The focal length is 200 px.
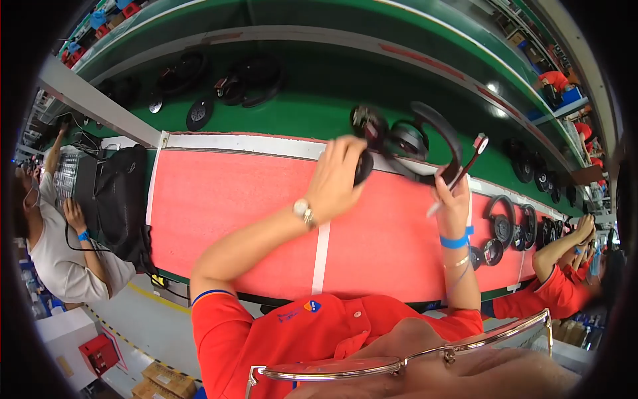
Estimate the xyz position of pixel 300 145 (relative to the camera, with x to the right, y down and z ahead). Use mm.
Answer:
(-42, -116, 388)

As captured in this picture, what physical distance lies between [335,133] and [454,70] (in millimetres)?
461

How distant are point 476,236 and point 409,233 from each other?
0.21 m

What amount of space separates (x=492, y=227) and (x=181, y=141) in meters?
0.81

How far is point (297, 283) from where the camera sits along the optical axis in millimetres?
359

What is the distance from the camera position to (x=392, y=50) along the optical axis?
42.4cm

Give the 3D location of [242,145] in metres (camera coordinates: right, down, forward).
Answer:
(-0.162, -0.120, 0.379)

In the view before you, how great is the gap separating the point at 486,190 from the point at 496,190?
5.7cm

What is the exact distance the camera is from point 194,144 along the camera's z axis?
0.37m

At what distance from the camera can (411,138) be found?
265 mm

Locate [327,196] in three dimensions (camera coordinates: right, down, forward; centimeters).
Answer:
(0.7, -1.2, 29.6)

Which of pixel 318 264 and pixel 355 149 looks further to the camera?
pixel 318 264

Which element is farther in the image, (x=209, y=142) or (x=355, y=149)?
(x=209, y=142)

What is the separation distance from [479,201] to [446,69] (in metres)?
0.40

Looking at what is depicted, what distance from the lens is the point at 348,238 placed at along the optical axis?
14.87 inches

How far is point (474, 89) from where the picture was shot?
44.0 cm

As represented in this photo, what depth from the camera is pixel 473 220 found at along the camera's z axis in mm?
409

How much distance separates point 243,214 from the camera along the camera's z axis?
1.181ft

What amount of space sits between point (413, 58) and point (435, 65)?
0.246ft

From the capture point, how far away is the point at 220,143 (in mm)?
376
